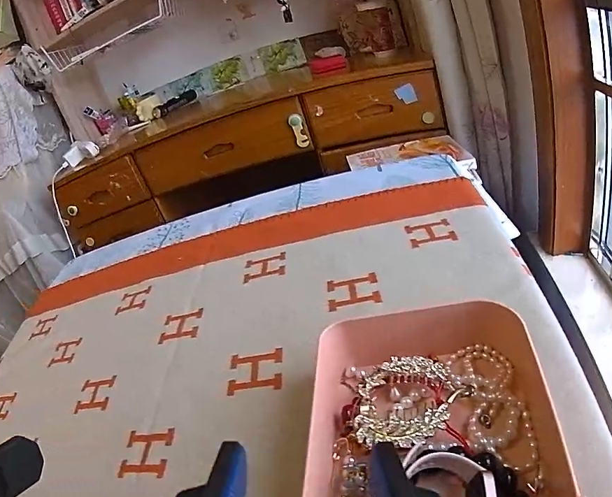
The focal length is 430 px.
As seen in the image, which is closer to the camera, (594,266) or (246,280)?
(246,280)

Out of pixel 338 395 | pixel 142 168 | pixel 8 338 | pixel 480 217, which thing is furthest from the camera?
pixel 8 338

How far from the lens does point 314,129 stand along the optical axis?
106.4 cm

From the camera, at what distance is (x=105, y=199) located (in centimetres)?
120.2

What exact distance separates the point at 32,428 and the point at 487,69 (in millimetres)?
1072

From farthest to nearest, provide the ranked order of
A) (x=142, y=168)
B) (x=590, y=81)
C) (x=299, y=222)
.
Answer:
(x=142, y=168) > (x=590, y=81) > (x=299, y=222)

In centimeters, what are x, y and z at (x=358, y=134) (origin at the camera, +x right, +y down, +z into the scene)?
(13.0, -29.3, 105.9)

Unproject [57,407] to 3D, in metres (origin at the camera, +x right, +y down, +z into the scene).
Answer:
(-0.256, 0.148, 0.360)

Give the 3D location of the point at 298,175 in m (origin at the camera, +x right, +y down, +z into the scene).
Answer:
(-0.021, -0.200, 1.158)

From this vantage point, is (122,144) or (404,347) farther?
(122,144)

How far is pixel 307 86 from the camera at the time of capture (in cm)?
101.1

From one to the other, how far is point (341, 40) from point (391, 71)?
1.788 feet

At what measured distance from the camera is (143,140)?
1114 millimetres

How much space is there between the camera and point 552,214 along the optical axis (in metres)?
0.82

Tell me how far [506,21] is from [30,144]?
1432 millimetres

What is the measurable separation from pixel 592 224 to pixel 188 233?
81.0cm

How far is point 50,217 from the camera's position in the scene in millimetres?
1295

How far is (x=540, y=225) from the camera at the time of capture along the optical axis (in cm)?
90.3

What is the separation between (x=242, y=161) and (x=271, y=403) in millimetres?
918

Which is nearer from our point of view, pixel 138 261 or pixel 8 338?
pixel 138 261

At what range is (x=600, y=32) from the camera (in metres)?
0.58

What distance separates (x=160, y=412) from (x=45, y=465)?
0.430 feet

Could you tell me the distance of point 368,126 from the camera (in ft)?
3.42
